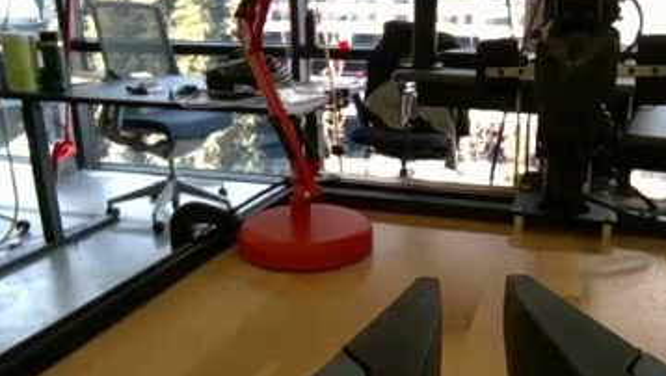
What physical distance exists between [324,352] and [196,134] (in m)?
2.801

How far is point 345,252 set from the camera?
63.8cm

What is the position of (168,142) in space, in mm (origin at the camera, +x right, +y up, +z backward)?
(-830, 232, -3256)

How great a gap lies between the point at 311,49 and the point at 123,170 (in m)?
1.540

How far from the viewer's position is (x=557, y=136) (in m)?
0.686

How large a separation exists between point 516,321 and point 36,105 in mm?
3304

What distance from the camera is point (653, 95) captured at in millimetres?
524

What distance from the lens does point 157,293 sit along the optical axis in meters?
0.586

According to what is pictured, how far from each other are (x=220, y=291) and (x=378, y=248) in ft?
0.600

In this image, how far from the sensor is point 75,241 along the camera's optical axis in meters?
3.118

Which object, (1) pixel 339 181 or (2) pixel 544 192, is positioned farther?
(1) pixel 339 181

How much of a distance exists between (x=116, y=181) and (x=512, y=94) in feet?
11.637

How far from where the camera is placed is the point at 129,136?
3355 millimetres

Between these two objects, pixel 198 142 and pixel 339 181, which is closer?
pixel 339 181

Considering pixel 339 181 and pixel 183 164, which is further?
pixel 183 164

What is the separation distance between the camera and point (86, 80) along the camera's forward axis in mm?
3028

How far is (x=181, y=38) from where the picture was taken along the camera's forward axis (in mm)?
3275

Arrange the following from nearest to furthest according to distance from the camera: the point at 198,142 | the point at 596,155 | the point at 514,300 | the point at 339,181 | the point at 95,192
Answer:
the point at 514,300, the point at 596,155, the point at 339,181, the point at 198,142, the point at 95,192

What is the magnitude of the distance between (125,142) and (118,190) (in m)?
0.430

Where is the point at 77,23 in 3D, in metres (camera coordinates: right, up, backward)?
(-1.346, 0.878, -3.454)

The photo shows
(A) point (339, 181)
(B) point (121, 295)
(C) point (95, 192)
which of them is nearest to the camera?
(B) point (121, 295)

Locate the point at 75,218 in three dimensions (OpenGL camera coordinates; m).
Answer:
(-1.314, -0.161, -3.329)

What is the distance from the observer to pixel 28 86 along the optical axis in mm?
2728
